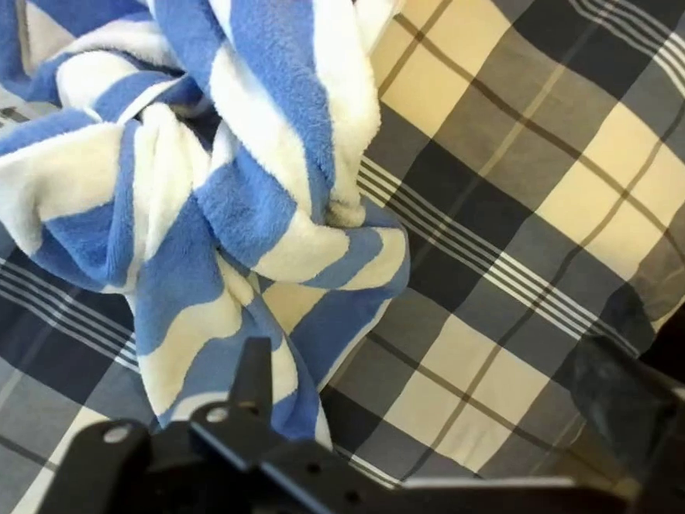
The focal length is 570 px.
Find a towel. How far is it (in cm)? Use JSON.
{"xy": [170, 191], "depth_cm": 38.8}
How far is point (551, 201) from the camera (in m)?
0.676
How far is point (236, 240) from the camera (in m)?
0.398
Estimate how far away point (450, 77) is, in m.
0.635
